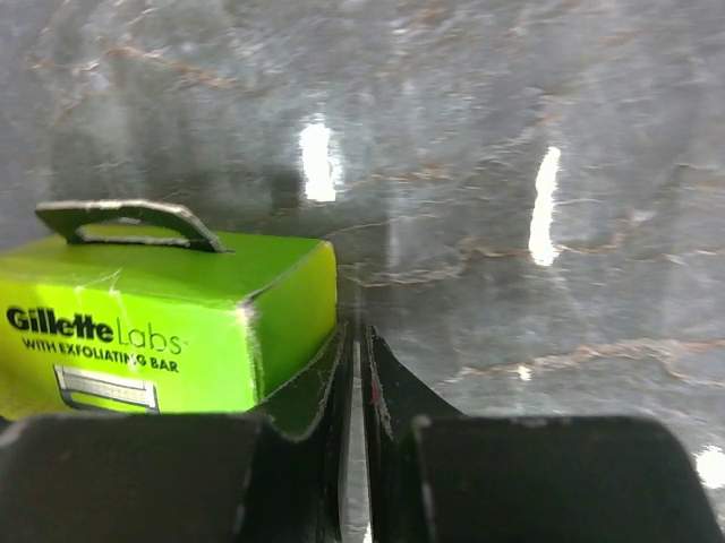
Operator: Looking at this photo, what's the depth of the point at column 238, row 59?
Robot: 13.1 cm
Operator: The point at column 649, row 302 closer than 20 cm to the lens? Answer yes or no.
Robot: yes
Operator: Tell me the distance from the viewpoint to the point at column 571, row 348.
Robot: 13.6 cm
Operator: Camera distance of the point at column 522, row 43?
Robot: 11.2 cm
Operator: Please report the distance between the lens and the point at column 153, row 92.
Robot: 14.2 cm
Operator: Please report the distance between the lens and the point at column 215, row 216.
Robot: 15.2 cm
